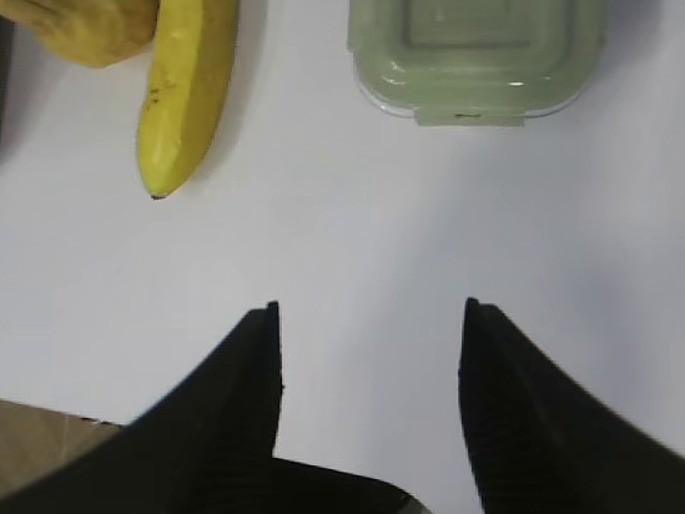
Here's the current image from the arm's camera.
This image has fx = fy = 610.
- how much do we translate the arm in the plane at right angles to the fingers to target the lunch box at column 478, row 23
- right by 4.8 cm, up by 4.2 cm
- Given the gripper's current pointing direction, how far ahead of the fingertips is the lunch box?
- 15.6 cm
